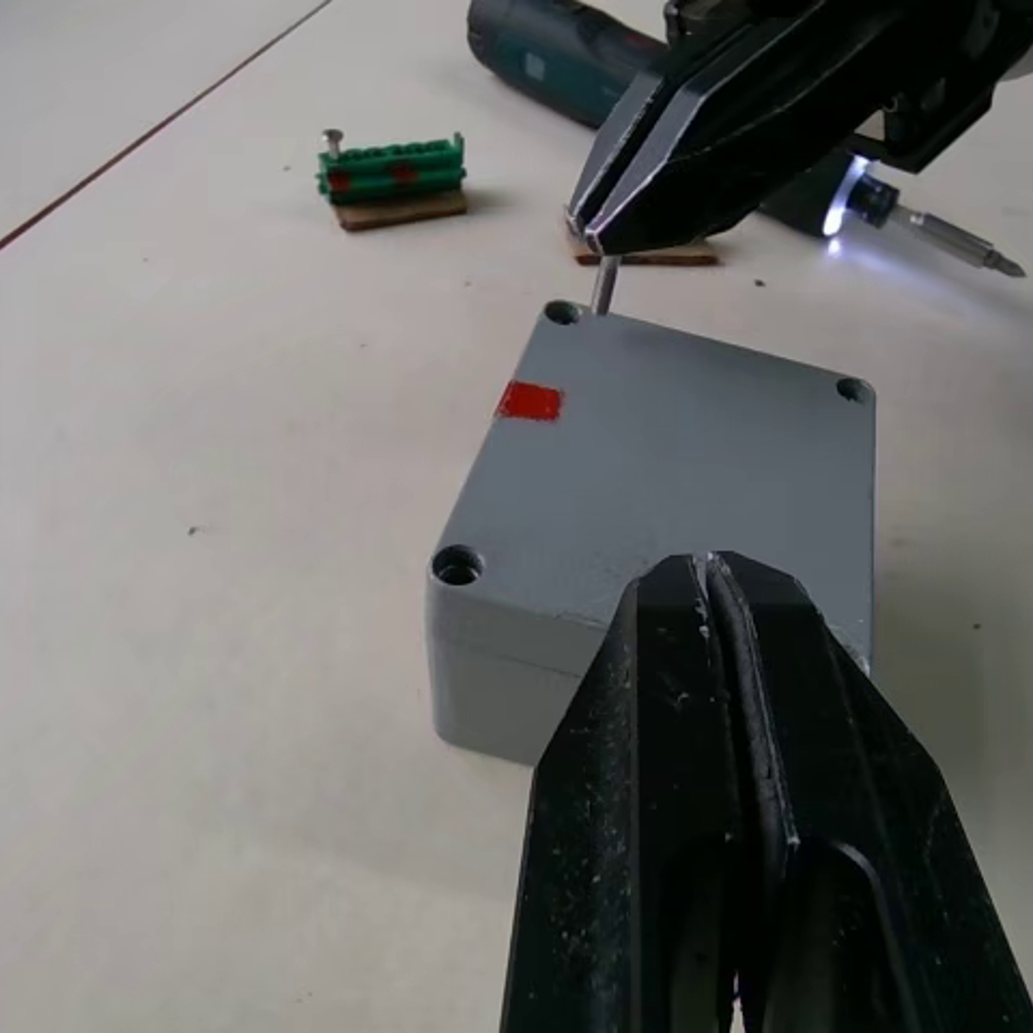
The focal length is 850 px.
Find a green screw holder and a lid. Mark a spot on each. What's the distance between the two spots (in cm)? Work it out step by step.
Green screw holder: pixel (390, 175), depth ≈ 27.0 cm
Lid: pixel (666, 455), depth ≈ 15.3 cm
Offset across the image ≈ 12.8 cm
Depth offset = 27.0 - 15.3 = 11.7 cm
Total distance = √(offset across the image² + depth offset²) = √(12.8² + 11.7²) = 17.3 cm
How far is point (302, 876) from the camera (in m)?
0.151
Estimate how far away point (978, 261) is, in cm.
30.9
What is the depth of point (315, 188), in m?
0.284
